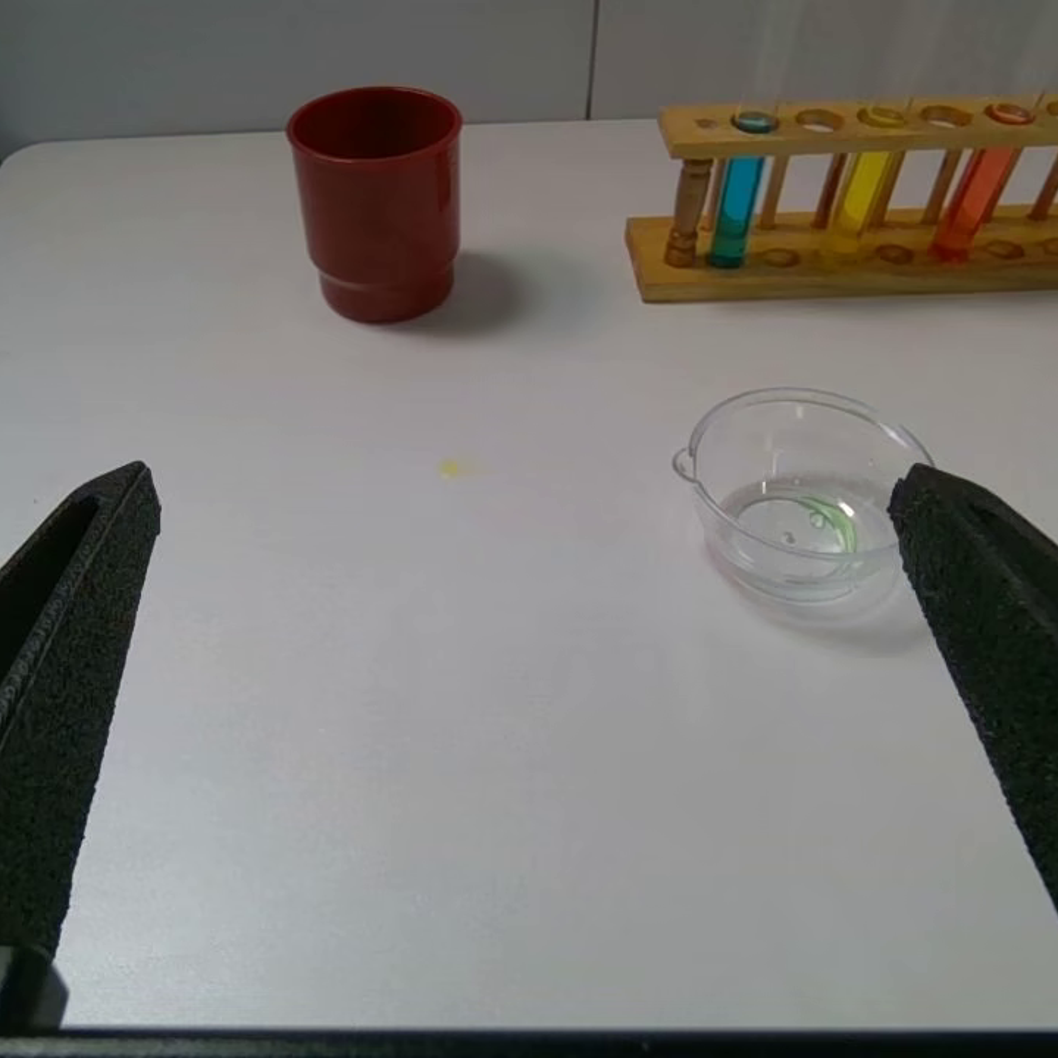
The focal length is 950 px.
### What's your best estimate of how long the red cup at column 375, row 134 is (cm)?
It's about 11.6cm long.

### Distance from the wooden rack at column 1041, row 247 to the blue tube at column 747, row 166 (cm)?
~17.9cm

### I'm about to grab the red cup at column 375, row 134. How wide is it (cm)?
Something like 7.2cm.

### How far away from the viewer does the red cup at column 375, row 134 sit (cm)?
Roughly 47.9cm.

